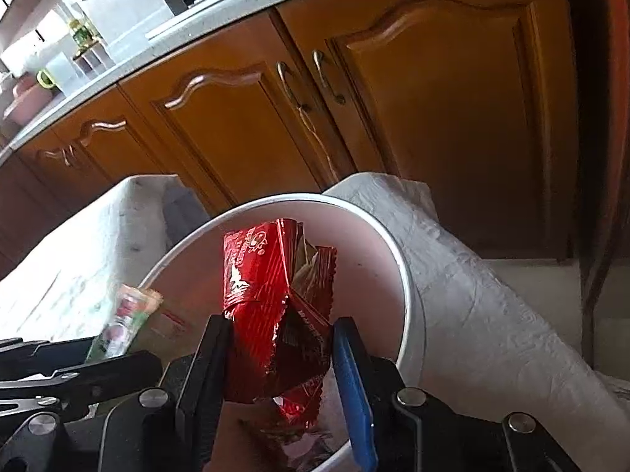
From where this photo was taken, how far away is the red wrapper at (278,306)?
A. 19 in
B. 41 in
C. 4 in
D. 9 in
C. 4 in
Determine whether the red wrapper at (278,306) is wider than 3 in.
A. Yes
B. No
B. No
